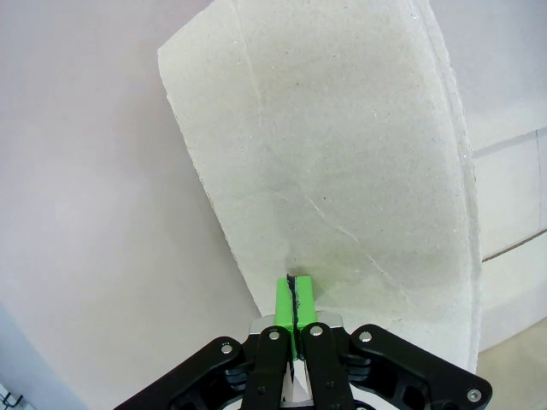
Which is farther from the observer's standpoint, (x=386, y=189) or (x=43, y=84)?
(x=43, y=84)

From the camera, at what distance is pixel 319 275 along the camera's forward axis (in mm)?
147

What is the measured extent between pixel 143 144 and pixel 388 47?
0.550ft

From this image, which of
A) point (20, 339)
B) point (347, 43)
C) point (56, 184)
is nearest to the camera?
point (347, 43)

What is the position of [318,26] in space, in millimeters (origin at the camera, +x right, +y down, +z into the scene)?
(17, -66, 98)

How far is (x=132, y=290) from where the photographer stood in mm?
241

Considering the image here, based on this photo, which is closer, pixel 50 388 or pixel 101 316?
pixel 101 316

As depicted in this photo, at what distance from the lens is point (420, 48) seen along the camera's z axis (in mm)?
86

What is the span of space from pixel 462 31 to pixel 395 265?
0.537 feet

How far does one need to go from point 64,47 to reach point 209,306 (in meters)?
0.237

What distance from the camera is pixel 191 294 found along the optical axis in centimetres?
23.7

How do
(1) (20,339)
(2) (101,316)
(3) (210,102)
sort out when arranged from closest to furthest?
(3) (210,102), (2) (101,316), (1) (20,339)

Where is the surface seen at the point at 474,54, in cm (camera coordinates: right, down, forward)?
(13.8, -10.5, 15.9)

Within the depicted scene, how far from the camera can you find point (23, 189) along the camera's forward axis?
0.709 ft

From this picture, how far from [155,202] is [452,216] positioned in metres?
0.187

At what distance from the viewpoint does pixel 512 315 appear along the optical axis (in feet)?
0.751

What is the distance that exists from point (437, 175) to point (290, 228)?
7.0cm

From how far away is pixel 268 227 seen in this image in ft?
0.492

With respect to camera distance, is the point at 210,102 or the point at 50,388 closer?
the point at 210,102

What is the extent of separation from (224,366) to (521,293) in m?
0.290

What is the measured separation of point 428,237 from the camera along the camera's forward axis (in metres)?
0.114

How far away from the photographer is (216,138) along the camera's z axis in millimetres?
143

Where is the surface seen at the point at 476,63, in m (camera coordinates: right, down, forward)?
(0.139, -0.099, 0.161)
